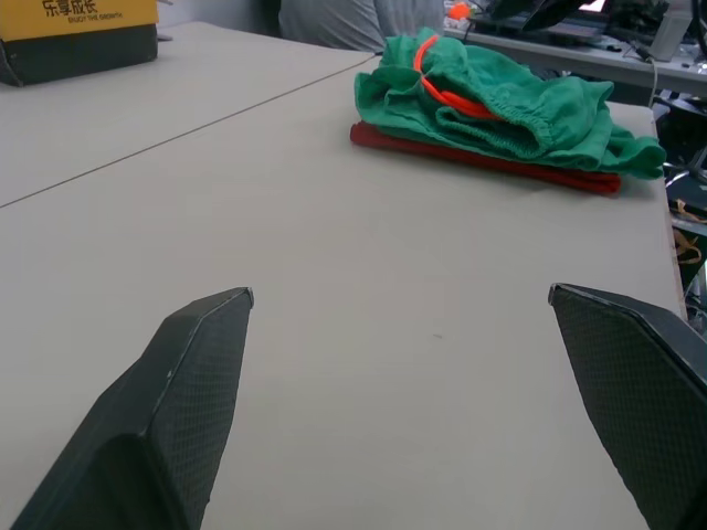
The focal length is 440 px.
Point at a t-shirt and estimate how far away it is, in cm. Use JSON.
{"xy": [475, 162], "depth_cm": 37.3}
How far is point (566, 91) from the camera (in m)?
0.389
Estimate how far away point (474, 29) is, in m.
0.932
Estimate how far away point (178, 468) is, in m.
0.060
